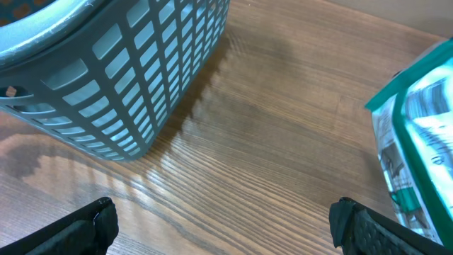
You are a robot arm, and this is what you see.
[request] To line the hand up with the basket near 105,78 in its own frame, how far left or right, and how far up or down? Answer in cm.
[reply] left by 9.2 cm, up by 3.0 cm
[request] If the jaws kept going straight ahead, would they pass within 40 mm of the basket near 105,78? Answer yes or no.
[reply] no
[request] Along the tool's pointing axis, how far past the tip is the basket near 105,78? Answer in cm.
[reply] about 10.3 cm
